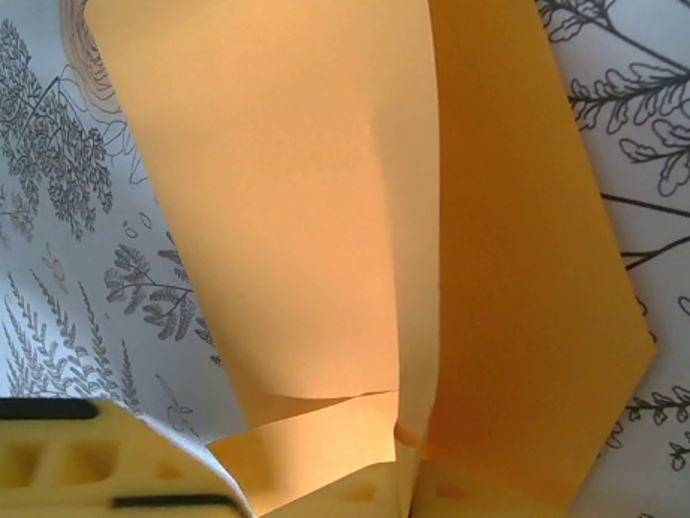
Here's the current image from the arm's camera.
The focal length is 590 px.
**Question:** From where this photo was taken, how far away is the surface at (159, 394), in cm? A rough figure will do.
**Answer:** 17cm

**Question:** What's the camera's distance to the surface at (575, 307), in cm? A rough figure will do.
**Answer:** 7cm

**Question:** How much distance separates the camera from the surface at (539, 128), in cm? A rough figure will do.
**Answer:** 7cm

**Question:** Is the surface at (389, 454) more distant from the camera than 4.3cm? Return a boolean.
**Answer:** true

